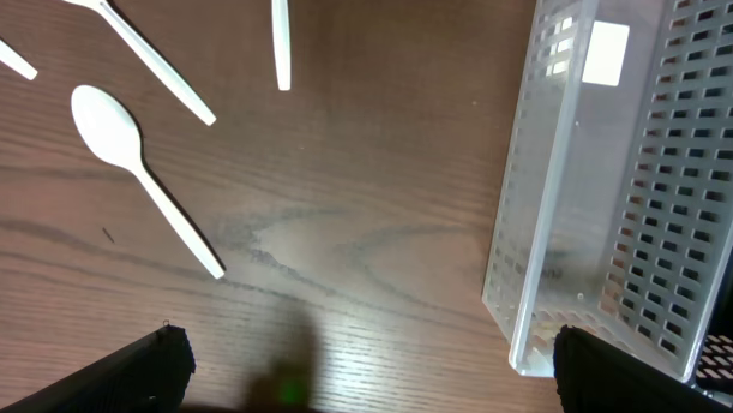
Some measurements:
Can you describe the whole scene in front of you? I'm looking down at a brown wood-grain surface with a white spoon and parts of other white utensils on the left. A white plastic basket with rows of holes in its side stands on the right. Two black gripper fingertips show at the bottom, with a dark shadow between them.
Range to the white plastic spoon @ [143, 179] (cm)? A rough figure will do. 29
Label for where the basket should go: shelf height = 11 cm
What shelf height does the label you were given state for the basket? The label states a shelf height of 11 cm.
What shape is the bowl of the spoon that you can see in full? It is oval.
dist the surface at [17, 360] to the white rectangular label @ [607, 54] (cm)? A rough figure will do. 53
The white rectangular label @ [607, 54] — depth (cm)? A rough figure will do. 30
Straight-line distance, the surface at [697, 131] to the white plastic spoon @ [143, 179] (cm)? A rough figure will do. 39
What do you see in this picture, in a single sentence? White utensils lie on a brown wood-grain surface beside a white perforated plastic basket, with my two black gripper fingers at the bottom edge.
